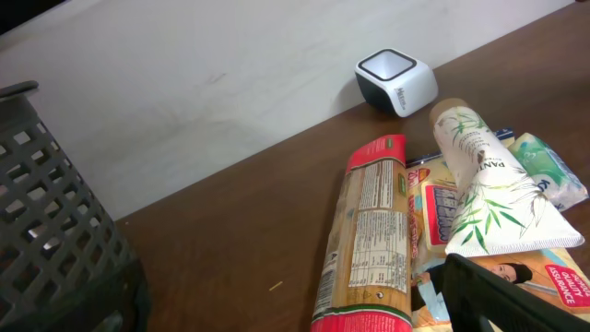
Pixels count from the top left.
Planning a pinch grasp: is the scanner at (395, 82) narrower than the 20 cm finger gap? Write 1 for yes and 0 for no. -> 1
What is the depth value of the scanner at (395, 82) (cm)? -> 48 cm
